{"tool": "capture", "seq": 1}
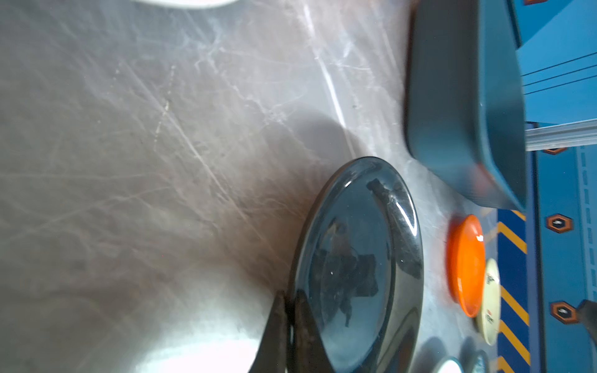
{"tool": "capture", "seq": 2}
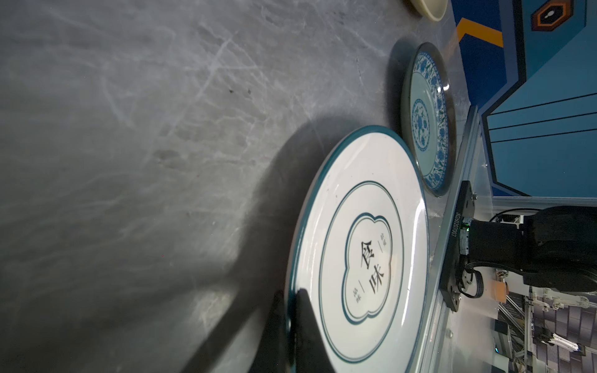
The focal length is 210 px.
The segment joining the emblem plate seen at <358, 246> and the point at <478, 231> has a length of 11.1 inches.
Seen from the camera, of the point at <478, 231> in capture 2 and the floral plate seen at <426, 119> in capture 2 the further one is the point at <478, 231> in capture 2.
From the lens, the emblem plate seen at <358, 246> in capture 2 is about 5.7 inches away.
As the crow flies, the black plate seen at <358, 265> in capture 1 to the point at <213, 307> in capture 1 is 3.8 inches.
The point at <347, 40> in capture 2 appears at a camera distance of 6.0 inches.
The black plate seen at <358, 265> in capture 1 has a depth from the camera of 5.8 inches.
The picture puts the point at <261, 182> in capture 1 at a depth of 5.1 inches.
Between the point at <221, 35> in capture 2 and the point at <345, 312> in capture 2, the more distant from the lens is the point at <345, 312> in capture 2.
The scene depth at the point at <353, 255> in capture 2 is 5.6 inches.
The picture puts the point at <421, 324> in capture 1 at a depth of 10.2 inches.
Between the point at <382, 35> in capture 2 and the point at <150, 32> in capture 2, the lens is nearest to the point at <150, 32> in capture 2.
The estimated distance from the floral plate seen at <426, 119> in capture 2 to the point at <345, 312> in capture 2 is 8.9 inches.
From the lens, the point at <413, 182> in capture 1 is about 10.2 inches away.
